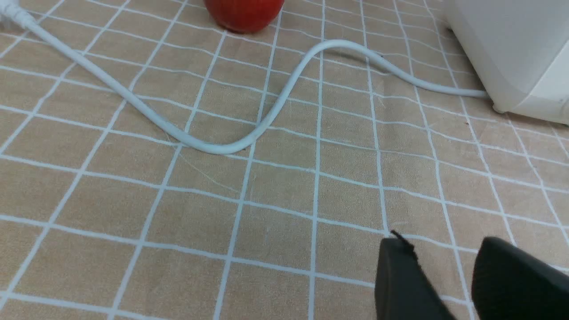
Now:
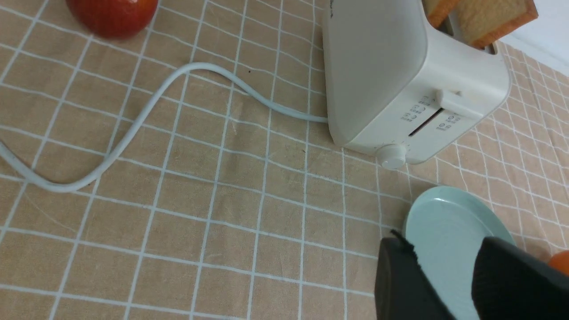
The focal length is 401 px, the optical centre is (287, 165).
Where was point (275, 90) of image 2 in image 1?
[414, 70]
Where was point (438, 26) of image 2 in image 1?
out of view
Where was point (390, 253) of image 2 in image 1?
on the gripper
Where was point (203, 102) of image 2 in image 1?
[343, 81]
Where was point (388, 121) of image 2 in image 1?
out of view
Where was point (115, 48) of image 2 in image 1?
[248, 41]
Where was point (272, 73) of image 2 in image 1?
[406, 55]
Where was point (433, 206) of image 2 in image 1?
out of view
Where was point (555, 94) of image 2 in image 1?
out of view
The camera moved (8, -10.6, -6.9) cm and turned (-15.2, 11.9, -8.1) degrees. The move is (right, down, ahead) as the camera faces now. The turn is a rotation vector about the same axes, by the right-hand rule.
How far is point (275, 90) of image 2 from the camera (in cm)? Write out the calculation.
Match in image 1: (414, 70)
Lens distortion: small
Corrected for the turn = (414, 70) rotated by (15.2, -11.9, 8.1) degrees = (355, -30)
Disparity in y = -30 - 90 = -120 px
Pixels from centre = -30 - 165 = -195 px
Depth = (focal length * move down - pixels from centre * move ahead) / disparity = (401 * (-10.6) - (-195) * (-6.9)) / (-120) = (-4250.6 - 1345.5) / (-120) = -5596.1 / (-120) = 46.6 cm
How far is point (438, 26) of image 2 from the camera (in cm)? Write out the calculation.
Match in image 1: out of view, so can't triangulate
Depth by eye: about 37.4 cm
